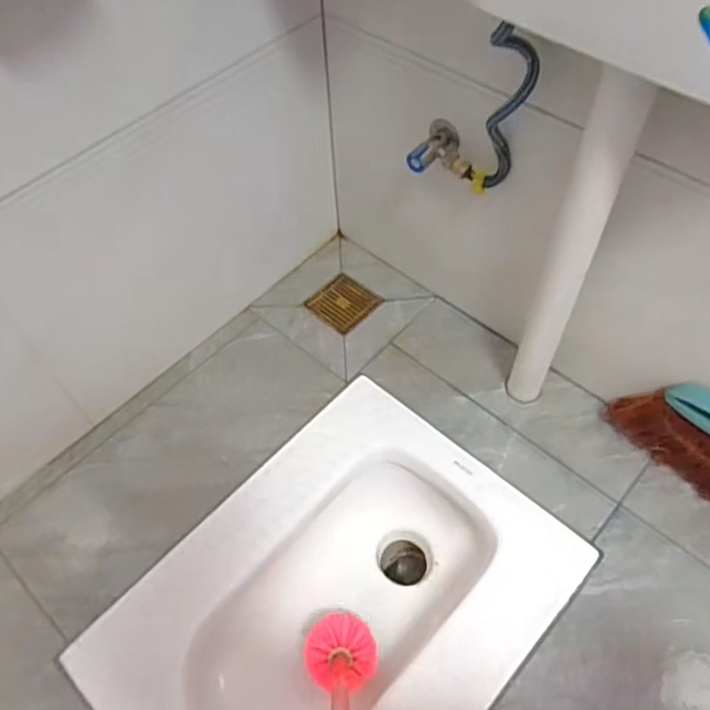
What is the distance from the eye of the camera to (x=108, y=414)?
37.42 inches

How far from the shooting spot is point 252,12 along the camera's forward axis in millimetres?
756

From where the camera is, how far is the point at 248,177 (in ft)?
3.03

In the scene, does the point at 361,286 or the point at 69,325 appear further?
the point at 361,286

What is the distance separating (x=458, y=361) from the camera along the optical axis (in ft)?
3.28

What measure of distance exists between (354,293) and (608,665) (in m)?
0.66

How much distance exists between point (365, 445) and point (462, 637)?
0.911ft

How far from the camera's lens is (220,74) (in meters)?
0.78

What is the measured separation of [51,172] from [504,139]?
0.51 metres

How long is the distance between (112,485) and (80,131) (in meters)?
0.48

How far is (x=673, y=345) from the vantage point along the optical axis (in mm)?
825

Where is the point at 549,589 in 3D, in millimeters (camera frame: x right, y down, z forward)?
(242, 292, 790)

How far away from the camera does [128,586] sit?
2.686 ft

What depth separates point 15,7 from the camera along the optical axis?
573 mm

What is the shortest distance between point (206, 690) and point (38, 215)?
0.59 meters

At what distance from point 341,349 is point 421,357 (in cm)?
12.9

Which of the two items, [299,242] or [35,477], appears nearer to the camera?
[35,477]

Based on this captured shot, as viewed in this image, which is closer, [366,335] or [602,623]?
[602,623]

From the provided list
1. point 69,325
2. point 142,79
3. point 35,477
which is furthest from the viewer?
point 35,477

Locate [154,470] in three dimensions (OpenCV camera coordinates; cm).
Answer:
(-28.6, 16.5, 90.5)

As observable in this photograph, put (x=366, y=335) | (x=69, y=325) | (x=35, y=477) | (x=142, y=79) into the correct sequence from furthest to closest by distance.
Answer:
(x=366, y=335) > (x=35, y=477) > (x=69, y=325) > (x=142, y=79)

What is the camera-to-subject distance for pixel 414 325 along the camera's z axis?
1.04 m

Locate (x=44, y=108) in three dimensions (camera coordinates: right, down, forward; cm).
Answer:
(-31.5, -25.0, 64.3)
